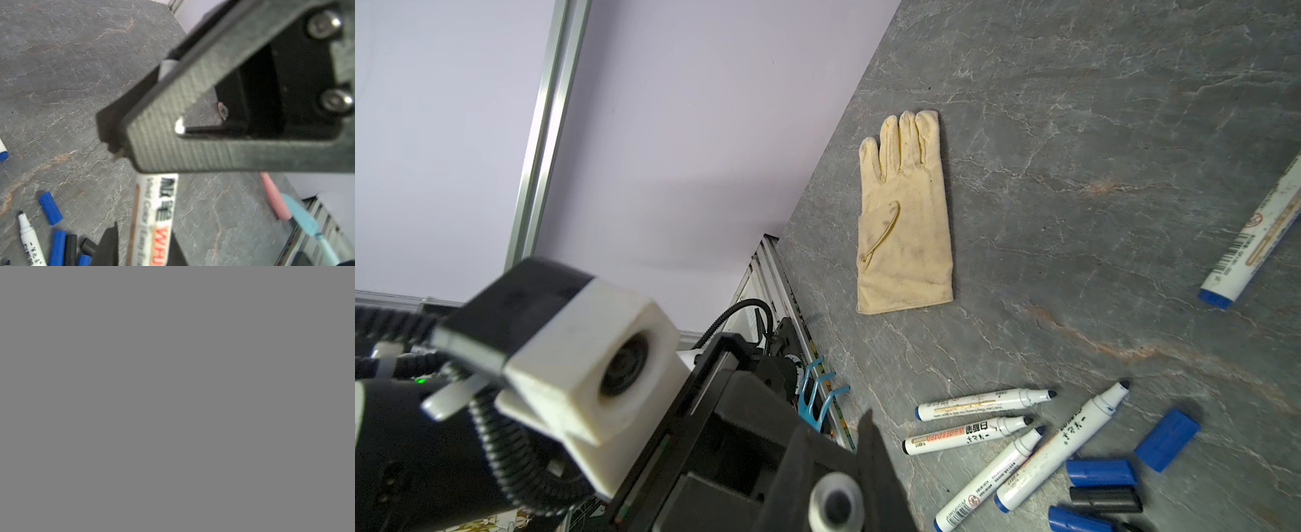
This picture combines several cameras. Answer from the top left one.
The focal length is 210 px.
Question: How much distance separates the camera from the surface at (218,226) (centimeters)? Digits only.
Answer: 39.3

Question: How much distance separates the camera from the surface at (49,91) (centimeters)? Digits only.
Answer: 29.4

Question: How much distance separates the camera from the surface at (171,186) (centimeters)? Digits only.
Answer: 6.9

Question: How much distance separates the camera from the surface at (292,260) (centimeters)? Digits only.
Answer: 47.5

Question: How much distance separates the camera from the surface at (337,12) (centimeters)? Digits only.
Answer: 6.0

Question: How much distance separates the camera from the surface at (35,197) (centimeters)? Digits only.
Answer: 22.6

